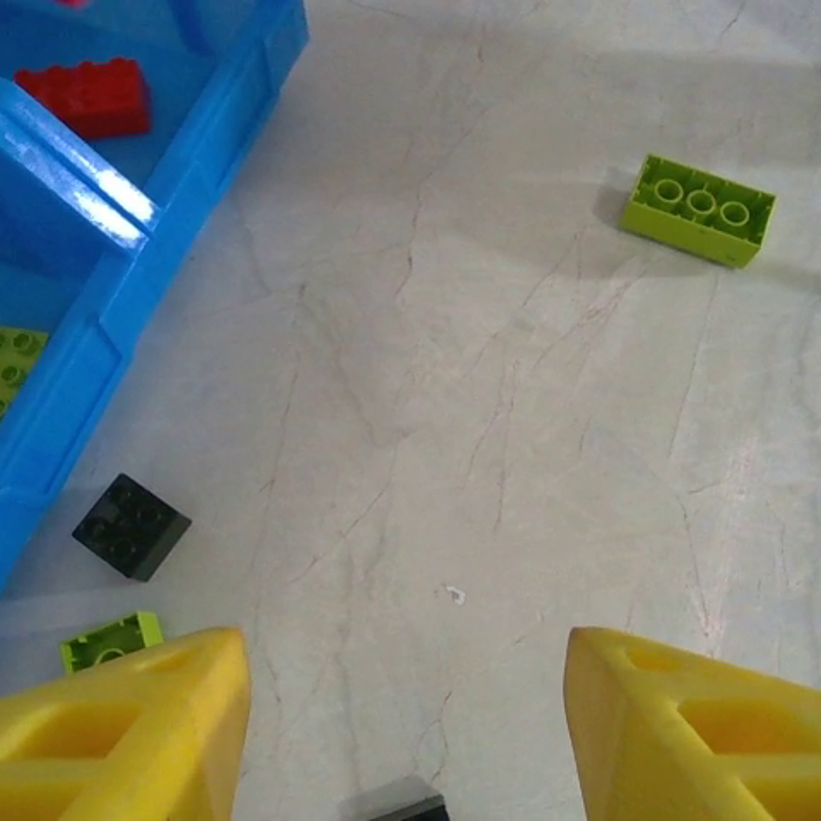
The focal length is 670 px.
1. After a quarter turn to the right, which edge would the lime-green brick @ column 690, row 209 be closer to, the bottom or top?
Bottom.
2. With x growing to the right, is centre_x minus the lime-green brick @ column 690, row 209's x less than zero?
Yes.
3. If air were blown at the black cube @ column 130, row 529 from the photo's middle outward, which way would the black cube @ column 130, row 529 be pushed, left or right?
Left.
